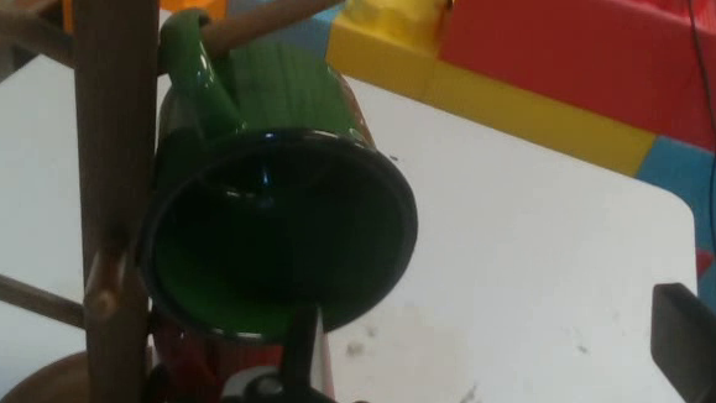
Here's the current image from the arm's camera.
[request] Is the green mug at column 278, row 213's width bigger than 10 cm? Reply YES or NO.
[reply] NO.
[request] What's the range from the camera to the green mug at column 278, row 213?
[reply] 0.310 m.
